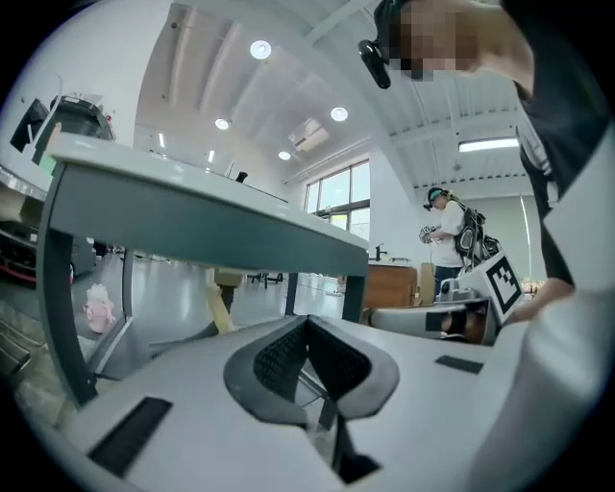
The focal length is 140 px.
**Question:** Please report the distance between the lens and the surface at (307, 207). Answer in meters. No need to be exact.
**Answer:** 6.98 meters or so.

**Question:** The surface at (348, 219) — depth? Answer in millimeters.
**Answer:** 5204 millimeters or so.

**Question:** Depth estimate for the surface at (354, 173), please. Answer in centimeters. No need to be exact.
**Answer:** 534 centimeters from the camera.

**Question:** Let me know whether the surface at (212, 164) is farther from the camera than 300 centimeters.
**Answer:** Yes

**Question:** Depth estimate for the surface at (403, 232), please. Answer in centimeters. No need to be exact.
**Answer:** The depth is 342 centimeters.

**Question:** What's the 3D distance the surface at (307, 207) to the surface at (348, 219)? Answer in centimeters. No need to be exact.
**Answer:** Around 248 centimeters.

